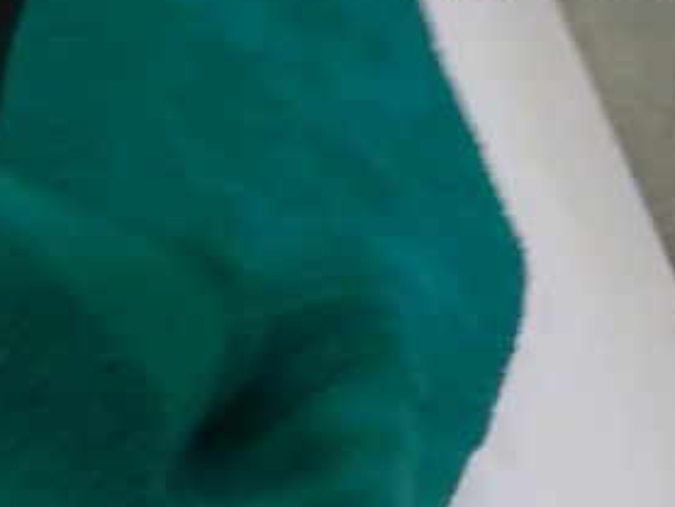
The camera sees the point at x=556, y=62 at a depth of 0.721 meters.
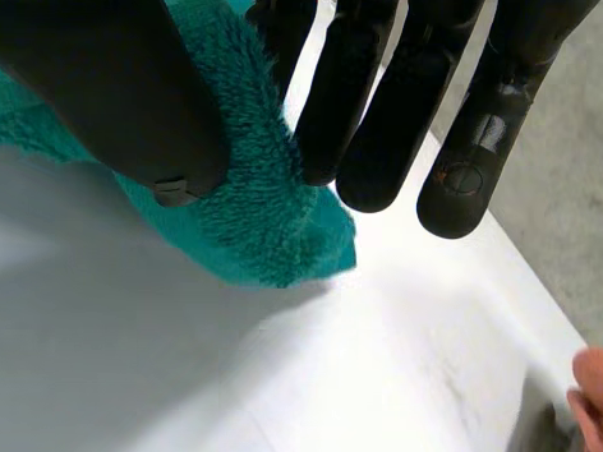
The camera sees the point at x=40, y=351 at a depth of 0.157 meters.
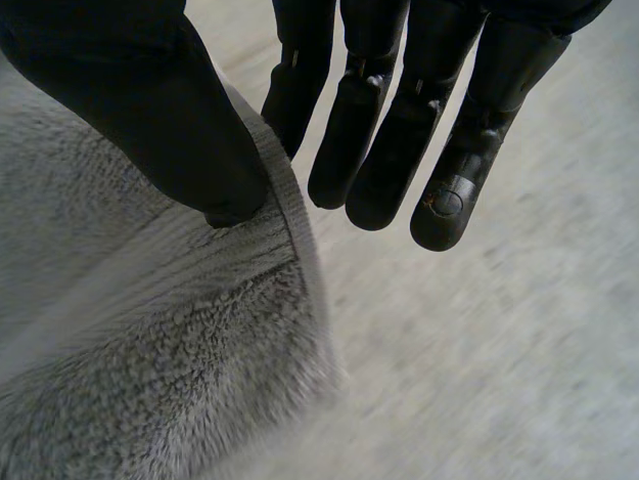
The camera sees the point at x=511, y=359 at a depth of 0.611 meters.
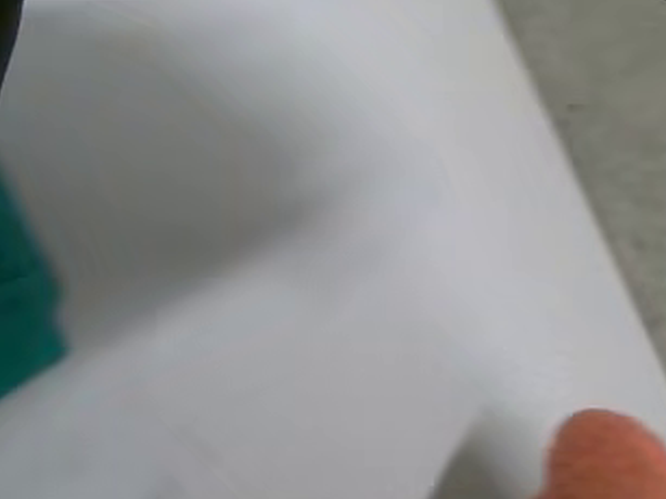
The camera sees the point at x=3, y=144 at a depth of 0.191 meters.
